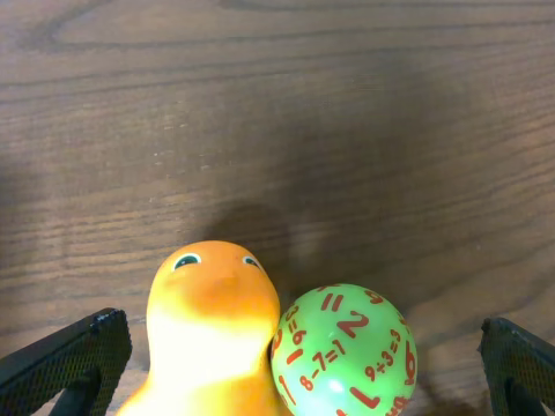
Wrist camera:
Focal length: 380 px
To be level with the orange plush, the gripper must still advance 50 mm.
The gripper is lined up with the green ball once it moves 17 mm right and 44 mm down.
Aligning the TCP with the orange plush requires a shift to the left.
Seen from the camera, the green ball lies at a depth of 144 mm.
